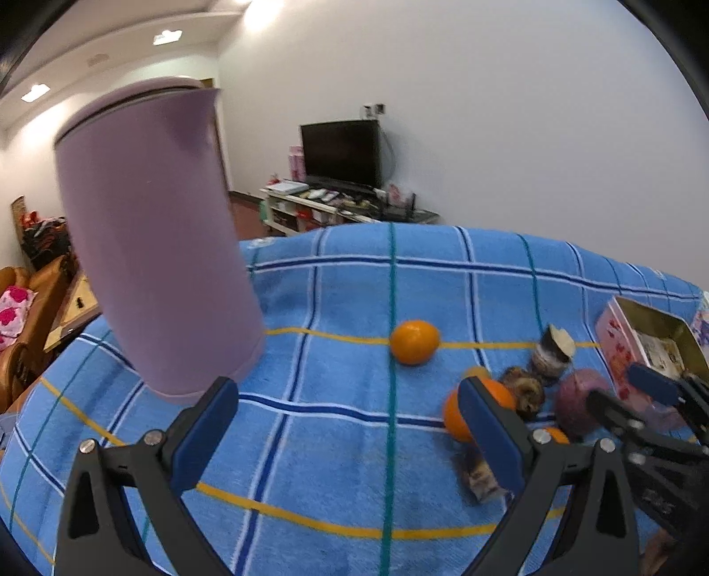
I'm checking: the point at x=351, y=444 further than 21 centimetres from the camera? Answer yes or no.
no
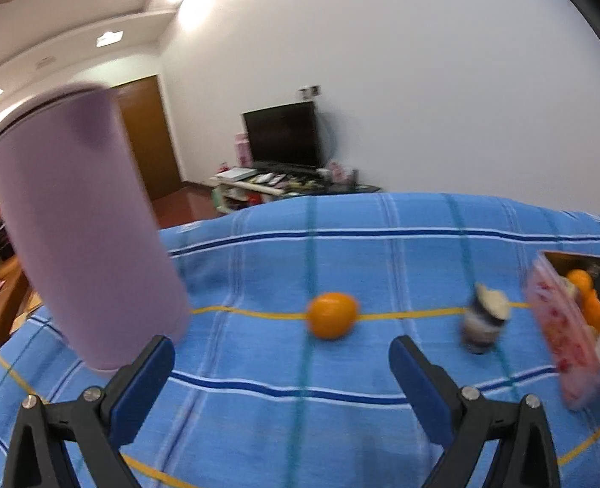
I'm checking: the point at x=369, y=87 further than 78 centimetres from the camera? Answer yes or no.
yes
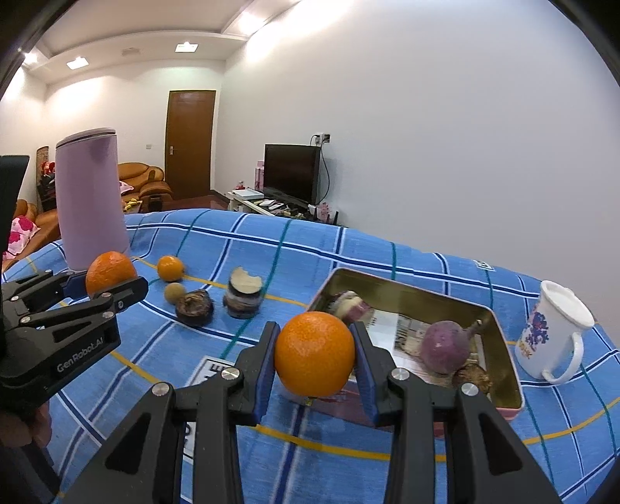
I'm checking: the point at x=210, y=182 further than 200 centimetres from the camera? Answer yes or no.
yes
